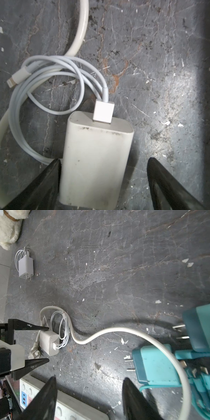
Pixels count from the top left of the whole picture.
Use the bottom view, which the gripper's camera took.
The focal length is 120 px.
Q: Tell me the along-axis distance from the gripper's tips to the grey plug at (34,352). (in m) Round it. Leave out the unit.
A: 0.19
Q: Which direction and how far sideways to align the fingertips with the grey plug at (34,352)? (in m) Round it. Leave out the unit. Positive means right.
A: -0.15
